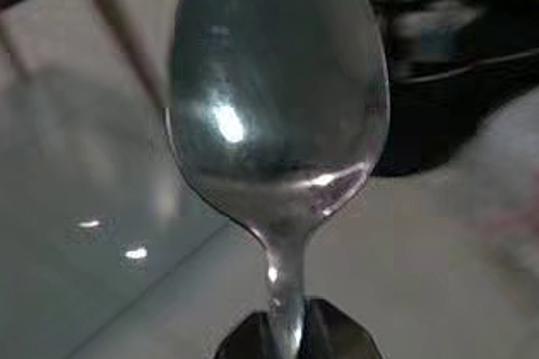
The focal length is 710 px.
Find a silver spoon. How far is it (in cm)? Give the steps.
Pixel: (278, 65)
Edge pixels: (170, 135), (384, 135)
Apparent size = 384 - 170 = 214 px
Real size ≈ 3.8 cm
Distance from the camera = focal length × real size / apparent size = 710 × 3.8 / 214 = 12.6 cm
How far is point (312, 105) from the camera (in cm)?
11.8
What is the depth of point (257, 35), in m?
0.122
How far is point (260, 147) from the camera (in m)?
0.118
